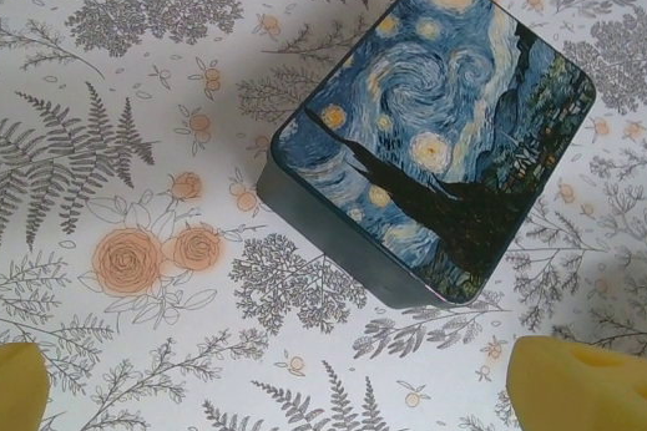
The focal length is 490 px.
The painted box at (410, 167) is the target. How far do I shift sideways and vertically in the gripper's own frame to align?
Right: 7.0cm and down: 3.0cm.

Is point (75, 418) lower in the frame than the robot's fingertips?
Yes.

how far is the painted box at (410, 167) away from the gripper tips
17.7cm.

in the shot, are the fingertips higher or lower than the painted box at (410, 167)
Lower.

